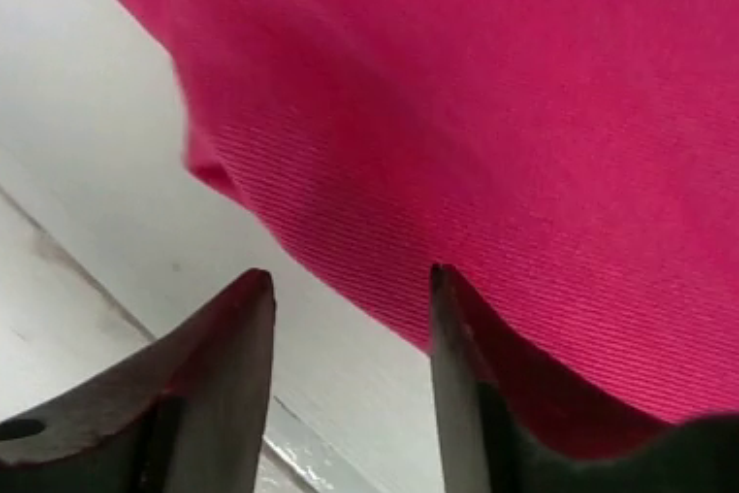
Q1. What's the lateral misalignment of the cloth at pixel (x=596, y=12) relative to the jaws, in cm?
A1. 5.5cm right

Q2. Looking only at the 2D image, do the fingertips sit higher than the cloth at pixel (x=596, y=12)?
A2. No

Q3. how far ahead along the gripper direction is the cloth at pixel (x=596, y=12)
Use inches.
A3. About 2.3in

